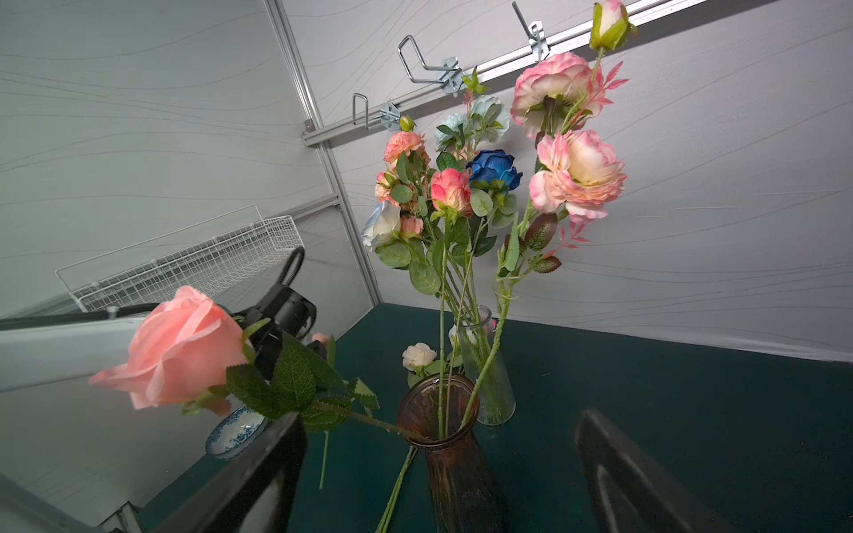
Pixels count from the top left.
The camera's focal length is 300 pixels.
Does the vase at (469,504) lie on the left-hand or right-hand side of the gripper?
Right.
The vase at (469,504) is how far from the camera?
Roughly 36.7 cm.
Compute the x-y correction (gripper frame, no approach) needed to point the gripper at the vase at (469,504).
Right 4.0 cm / down 32.6 cm.
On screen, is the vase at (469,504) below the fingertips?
Yes.
